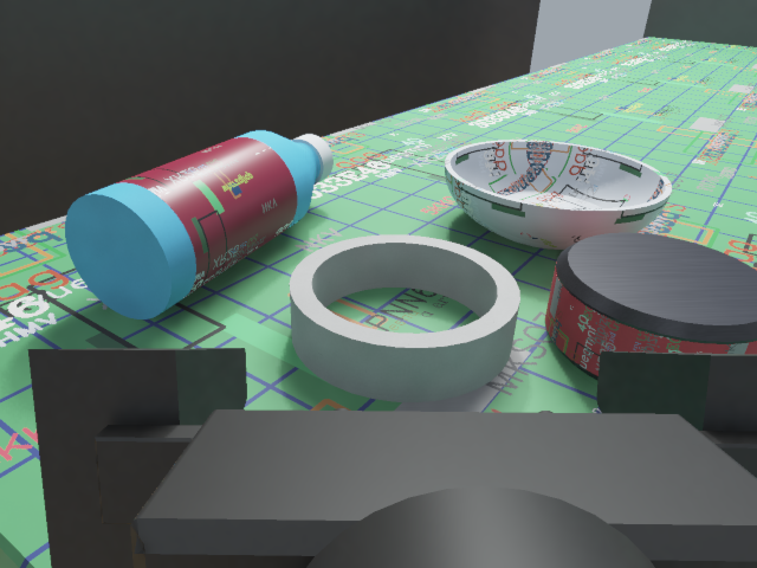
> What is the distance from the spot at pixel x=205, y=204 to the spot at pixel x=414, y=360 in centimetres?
11.5
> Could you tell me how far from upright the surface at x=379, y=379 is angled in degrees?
0
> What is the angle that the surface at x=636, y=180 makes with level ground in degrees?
72
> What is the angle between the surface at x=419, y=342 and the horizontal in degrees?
2
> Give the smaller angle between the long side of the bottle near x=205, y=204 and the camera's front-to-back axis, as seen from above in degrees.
23
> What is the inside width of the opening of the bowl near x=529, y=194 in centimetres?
12.1
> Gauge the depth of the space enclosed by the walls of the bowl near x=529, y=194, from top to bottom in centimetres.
2.9
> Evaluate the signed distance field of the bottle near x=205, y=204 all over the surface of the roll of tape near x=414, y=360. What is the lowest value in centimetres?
3.5
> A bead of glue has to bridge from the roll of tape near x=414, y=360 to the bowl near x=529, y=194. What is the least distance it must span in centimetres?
4.1
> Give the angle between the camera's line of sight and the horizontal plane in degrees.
29
